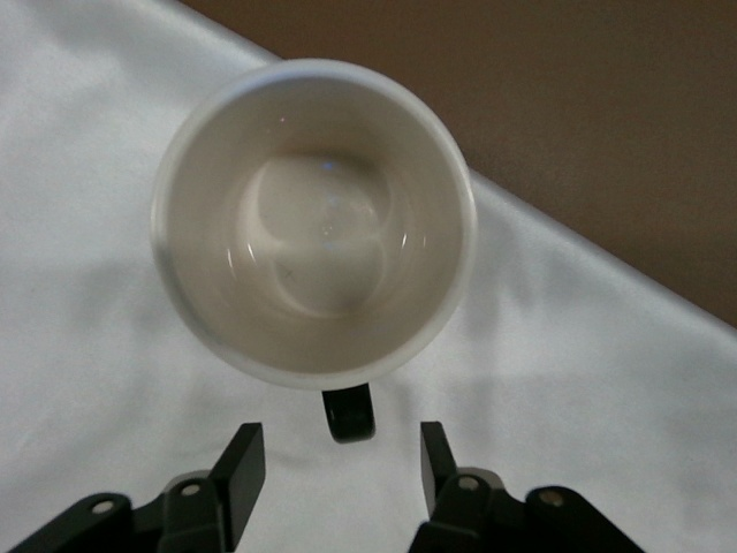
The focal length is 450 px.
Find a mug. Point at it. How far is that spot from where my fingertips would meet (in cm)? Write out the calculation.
Where the fingertips would meet: at (341, 440), depth: about 16.4 cm
Mug: at (313, 212), depth: about 20.1 cm
Forward = object depth - fingertip depth = 20.1 - 16.4 = 3.7 cm
Right of the fingertips: about -1.5 cm
Down from the fingertips: about -8.9 cm
Total distance = sqrt(forward^2 + right^2 + down^2) = sqrt(3.7^2 + (-1.5)^2 + (-8.9)^2) = 9.8 cm
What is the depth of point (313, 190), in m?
0.199
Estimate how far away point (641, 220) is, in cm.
21.5
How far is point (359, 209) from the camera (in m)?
0.202
